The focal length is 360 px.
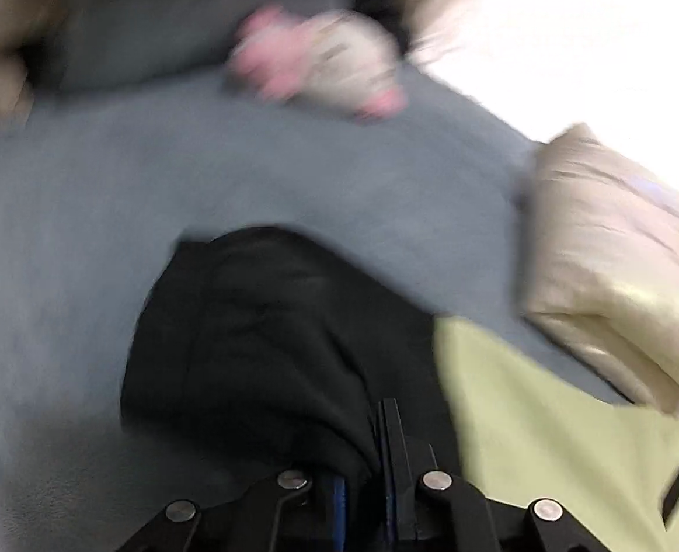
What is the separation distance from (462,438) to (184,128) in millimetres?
341

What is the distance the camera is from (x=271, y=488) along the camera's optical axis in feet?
0.233

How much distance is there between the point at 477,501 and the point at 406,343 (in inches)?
5.13

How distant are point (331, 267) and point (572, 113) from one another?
43.79 inches

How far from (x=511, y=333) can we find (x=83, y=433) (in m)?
0.293

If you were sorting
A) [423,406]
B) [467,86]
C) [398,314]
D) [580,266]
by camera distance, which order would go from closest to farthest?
[423,406] < [398,314] < [580,266] < [467,86]

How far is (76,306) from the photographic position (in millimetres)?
148

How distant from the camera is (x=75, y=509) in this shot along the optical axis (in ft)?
0.293

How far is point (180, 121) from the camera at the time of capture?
310mm

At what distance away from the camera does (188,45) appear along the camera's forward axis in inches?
13.97

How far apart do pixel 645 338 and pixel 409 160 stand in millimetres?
319

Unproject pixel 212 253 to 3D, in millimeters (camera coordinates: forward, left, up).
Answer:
(187, 69, 13)

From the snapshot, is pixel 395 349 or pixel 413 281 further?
pixel 413 281

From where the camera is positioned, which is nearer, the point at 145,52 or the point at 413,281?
the point at 413,281

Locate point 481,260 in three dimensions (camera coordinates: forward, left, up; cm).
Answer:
(32.1, -13.4, 1.7)

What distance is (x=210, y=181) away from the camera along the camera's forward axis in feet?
0.846

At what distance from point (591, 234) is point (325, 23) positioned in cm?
40.0

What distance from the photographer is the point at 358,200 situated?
0.309 m

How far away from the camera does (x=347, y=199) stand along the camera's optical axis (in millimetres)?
305

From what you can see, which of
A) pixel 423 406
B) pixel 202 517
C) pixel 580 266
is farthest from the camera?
pixel 580 266

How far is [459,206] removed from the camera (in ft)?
1.235

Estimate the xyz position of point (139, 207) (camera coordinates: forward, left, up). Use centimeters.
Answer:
(21.3, 13.4, 4.9)

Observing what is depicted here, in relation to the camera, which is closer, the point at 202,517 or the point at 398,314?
the point at 202,517
